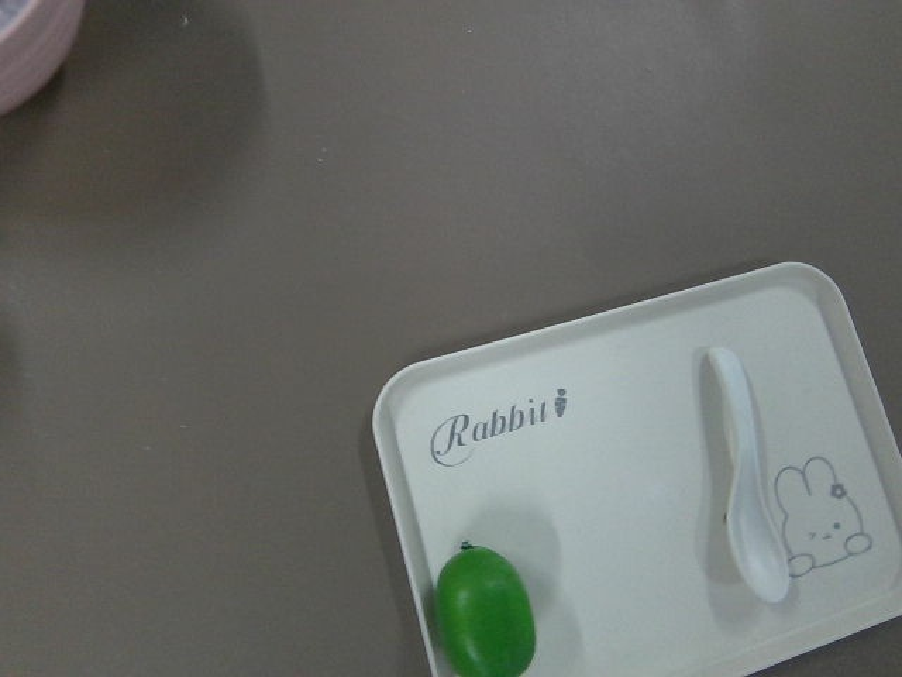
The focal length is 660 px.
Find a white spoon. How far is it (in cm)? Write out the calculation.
Pixel: (758, 553)
Endpoints: (713, 347), (770, 600)
Size in pixels = √((770 - 713)² + (600 - 347)²) = 259 px
True size ≈ 15.1 cm
Distance = focal length · true size / size in pixels = 660 · 15.1 / 259 = 38.5 cm
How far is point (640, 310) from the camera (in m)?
0.408
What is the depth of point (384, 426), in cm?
37.5
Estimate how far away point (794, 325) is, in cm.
42.2
